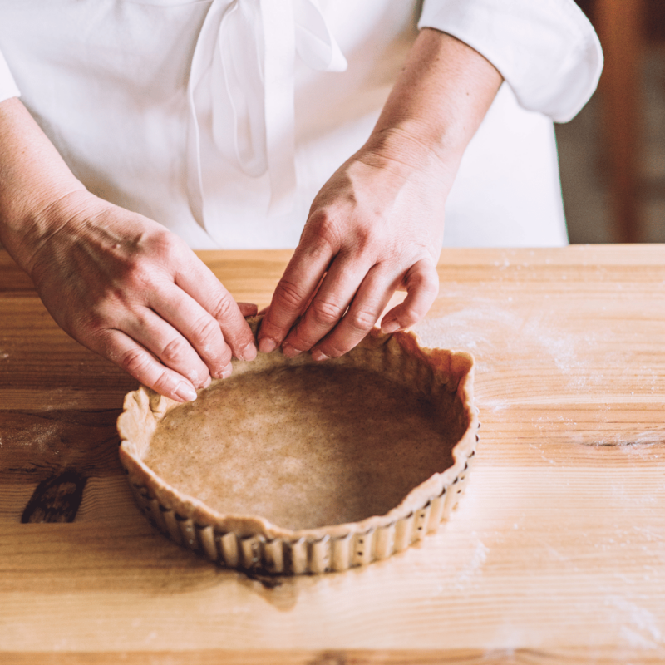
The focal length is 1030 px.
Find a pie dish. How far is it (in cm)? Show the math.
Position in the image: (307, 456)
Endpoints: (130, 484), (477, 426)
Span in the image = √((477 − 130)² + (484 − 426)²) = 352 px
True span ≈ 24.0 cm
Distance = focal length × true span / span in the image = 1030 × 24.0 / 352 = 70.2 cm
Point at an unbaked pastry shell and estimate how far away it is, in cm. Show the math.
Position in the image: (320, 540)
Endpoints: (148, 518), (477, 428)
Span in the image = √((477 − 148)² + (518 − 428)²) = 341 px
True span ≈ 21.4 cm
Distance = focal length × true span / span in the image = 1030 × 21.4 / 341 = 64.6 cm
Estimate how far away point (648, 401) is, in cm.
77.0
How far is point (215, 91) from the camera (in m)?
0.851
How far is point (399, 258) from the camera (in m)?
0.746
